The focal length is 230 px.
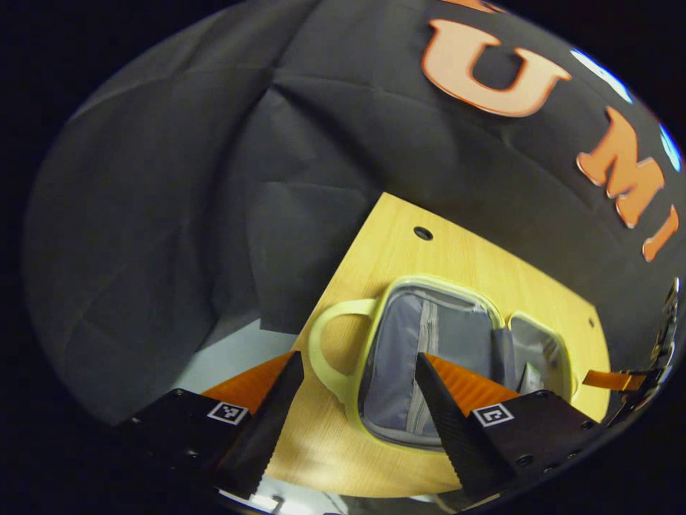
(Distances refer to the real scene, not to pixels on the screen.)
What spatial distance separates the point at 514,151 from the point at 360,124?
1.252 ft

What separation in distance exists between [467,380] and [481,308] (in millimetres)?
296

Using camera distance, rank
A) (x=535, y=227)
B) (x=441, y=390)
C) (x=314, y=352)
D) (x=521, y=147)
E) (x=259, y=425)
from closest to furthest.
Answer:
1. (x=259, y=425)
2. (x=441, y=390)
3. (x=314, y=352)
4. (x=521, y=147)
5. (x=535, y=227)

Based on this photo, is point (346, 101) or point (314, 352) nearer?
point (314, 352)

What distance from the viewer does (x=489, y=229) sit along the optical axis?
564 mm

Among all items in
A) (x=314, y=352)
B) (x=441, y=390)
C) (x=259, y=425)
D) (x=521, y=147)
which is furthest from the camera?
(x=521, y=147)

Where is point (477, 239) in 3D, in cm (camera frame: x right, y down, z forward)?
(39.8, -6.4, 59.3)

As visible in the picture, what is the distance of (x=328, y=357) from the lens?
255mm

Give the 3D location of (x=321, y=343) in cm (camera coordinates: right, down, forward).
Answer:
(-2.9, 12.2, 26.7)

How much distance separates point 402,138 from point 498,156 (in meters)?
0.24

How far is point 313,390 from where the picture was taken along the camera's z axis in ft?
0.72

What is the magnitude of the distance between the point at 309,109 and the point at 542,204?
2.253 ft

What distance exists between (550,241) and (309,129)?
77.5cm

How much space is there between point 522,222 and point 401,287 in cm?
47.4

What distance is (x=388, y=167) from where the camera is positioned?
56.1 cm

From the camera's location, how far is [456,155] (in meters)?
0.45

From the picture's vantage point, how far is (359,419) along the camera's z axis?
178mm

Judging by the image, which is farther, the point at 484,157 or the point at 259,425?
the point at 484,157

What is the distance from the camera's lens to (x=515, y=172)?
15.66 inches

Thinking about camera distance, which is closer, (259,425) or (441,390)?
(259,425)

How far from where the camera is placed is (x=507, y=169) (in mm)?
405

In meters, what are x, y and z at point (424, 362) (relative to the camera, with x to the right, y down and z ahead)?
(0.051, 0.076, 0.125)

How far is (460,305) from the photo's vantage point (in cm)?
33.4
